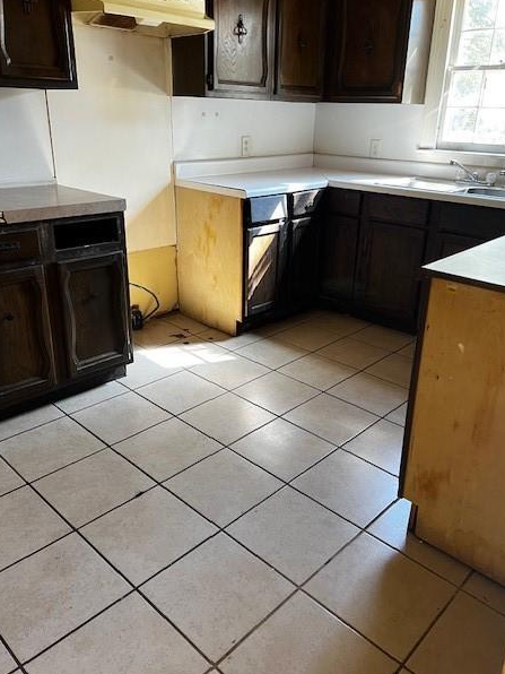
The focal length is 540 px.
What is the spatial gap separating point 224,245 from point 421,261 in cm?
115

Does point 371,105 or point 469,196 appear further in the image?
point 371,105

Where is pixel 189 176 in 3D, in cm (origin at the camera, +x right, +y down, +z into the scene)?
(-39, -99, 334)

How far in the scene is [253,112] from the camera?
3606 mm

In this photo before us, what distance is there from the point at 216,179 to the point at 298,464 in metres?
1.91

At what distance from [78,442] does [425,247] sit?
2.13 meters

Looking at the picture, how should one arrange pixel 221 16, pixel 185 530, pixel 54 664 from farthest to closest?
pixel 221 16 → pixel 185 530 → pixel 54 664

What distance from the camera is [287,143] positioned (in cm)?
391

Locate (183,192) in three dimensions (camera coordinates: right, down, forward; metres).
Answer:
(-0.42, -0.88, 3.29)

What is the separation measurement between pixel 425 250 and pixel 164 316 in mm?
1689

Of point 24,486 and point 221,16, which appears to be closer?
point 24,486

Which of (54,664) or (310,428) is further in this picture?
(310,428)

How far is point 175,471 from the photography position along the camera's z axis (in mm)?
2056

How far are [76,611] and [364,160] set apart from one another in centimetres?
337

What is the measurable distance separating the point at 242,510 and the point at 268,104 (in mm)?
2849

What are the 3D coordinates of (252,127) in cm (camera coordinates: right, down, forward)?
(0, -142, 363)

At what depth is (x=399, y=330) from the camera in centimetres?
341

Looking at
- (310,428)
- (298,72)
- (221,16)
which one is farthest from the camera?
(298,72)

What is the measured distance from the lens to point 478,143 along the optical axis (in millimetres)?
3370

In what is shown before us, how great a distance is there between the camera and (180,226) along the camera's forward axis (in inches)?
133

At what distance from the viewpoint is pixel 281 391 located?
266cm

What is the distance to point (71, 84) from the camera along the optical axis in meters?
2.34

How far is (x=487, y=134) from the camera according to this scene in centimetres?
333
